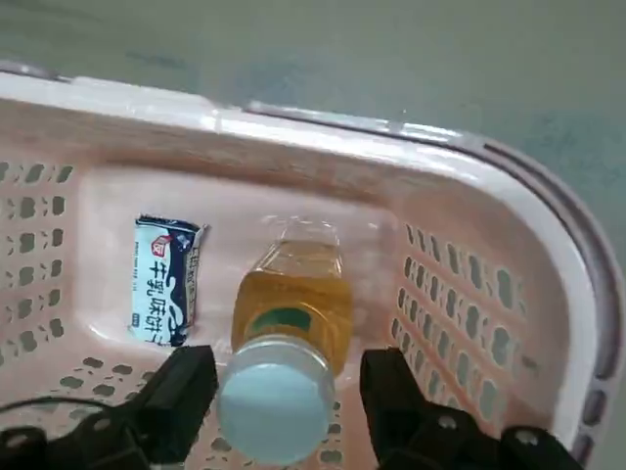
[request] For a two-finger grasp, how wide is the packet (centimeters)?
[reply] 4.2
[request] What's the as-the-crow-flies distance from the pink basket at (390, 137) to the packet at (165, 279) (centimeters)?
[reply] 20.6
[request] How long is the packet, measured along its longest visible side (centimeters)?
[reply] 8.8
